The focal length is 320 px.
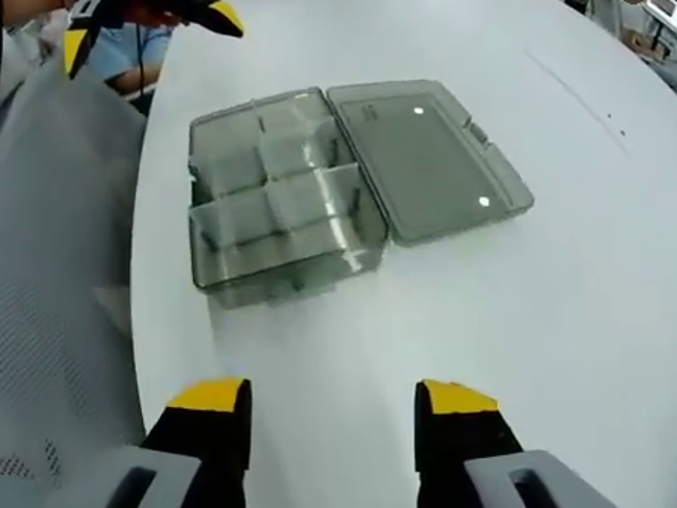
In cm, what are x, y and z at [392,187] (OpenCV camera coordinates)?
(3.7, -4.5, 21.4)

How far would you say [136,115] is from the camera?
1.020ft

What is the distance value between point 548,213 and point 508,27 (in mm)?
454

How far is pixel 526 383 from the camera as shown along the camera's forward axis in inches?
6.73

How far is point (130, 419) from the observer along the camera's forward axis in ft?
0.55

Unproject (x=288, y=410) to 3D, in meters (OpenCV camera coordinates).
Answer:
(-0.029, 0.094, 0.174)

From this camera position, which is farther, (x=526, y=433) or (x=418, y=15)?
(x=418, y=15)

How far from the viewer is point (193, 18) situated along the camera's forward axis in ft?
0.68

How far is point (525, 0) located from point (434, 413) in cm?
100.4

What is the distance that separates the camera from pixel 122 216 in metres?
0.27

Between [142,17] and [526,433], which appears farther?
[142,17]

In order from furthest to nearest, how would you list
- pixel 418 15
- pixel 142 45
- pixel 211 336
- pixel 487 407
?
pixel 142 45, pixel 418 15, pixel 211 336, pixel 487 407

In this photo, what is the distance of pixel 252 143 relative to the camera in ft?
0.89

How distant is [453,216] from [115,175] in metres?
0.32

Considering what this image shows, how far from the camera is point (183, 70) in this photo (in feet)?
1.22

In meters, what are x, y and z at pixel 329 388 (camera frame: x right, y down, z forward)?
(-0.005, 0.081, 0.180)

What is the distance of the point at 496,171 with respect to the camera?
0.22 meters

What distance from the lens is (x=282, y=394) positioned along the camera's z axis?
0.18 meters

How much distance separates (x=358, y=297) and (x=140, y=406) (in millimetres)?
172

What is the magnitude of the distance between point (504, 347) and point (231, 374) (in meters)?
0.18

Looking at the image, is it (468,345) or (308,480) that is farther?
(468,345)

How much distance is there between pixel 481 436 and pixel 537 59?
540 mm

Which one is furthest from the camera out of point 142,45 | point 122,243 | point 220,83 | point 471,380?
point 142,45
